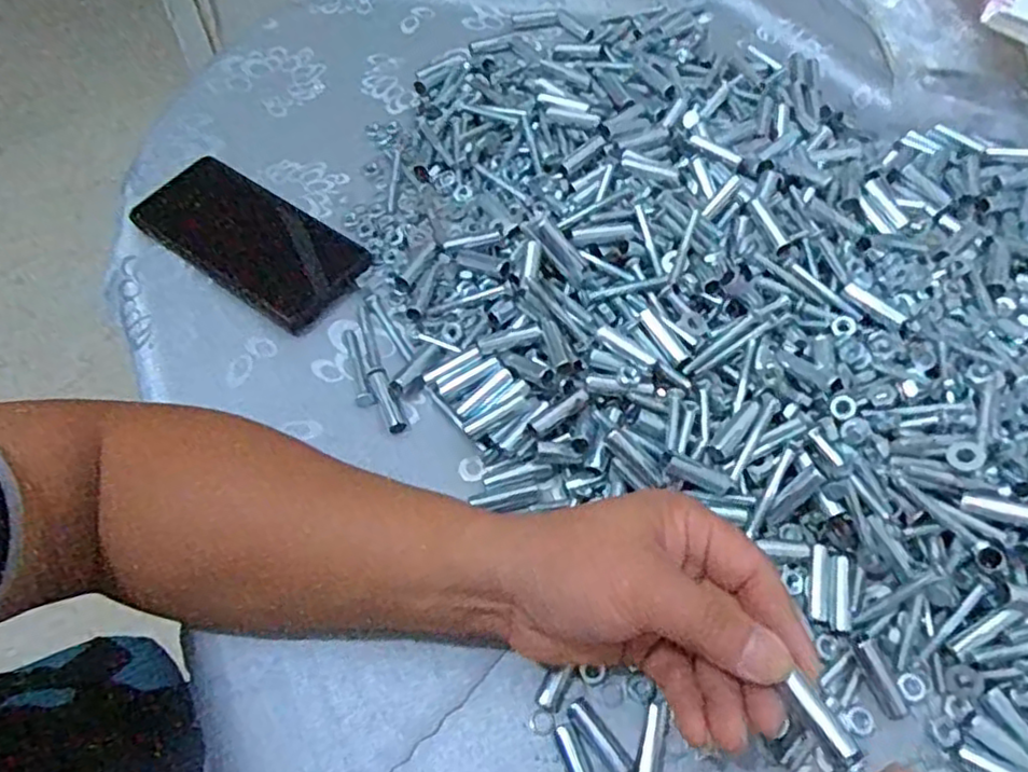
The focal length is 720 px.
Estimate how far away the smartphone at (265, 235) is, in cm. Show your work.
Edges: (167, 182), (340, 299)
Actual size across the view ≈ 14.3 cm
Size in pixels = sqrt((340 - 167)^2 + (299 - 182)^2) = 209 px
Distance from the camera = focal length * actual size / size in pixels = 720 * 14.3 / 209 = 49.3 cm
